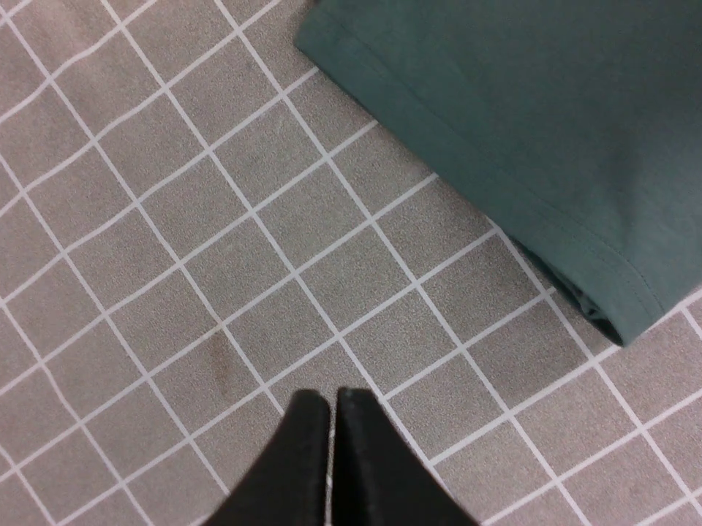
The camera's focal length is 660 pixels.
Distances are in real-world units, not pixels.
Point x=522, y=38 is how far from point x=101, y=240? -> They're about 9.1 inches apart.
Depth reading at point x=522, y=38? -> The depth is 11.8 inches.
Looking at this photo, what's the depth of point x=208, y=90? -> I'd estimate 13.2 inches.
